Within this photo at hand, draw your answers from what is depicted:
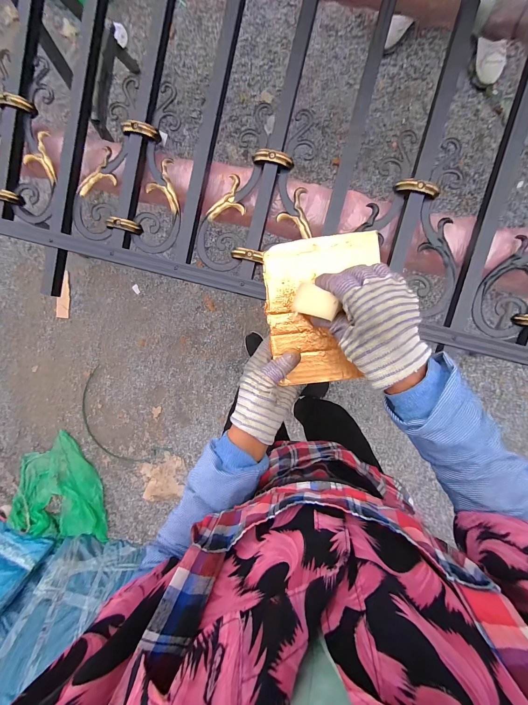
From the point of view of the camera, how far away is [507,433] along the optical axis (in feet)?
3.577

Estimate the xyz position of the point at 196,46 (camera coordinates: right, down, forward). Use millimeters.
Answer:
(-269, -1212, 1076)

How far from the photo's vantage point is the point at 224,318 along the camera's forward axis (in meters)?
1.169

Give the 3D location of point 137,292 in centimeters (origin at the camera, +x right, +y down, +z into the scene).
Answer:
(-56.3, -27.0, 121.1)

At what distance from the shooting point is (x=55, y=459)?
132.4 centimetres

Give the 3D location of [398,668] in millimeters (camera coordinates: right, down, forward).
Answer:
(63, 149, 128)

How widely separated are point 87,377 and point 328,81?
1.593 metres

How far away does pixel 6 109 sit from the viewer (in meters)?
0.533

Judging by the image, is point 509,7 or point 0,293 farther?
point 0,293

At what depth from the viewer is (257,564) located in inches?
7.90

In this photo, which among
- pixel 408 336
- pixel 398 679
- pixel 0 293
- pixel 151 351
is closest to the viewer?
pixel 398 679

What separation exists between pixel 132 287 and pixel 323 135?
997 millimetres

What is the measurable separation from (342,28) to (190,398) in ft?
5.116

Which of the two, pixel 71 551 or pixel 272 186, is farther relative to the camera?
pixel 71 551

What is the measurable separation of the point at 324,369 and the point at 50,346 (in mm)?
1463

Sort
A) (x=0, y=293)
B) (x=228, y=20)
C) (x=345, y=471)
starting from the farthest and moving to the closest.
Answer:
(x=0, y=293), (x=228, y=20), (x=345, y=471)

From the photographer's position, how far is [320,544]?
196mm

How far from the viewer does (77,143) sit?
1.834ft

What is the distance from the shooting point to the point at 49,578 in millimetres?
1211

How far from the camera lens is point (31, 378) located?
131.6 cm

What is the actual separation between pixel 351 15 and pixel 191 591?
168.0 centimetres

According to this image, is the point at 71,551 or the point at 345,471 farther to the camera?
the point at 71,551

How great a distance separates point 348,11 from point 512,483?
62.03 inches
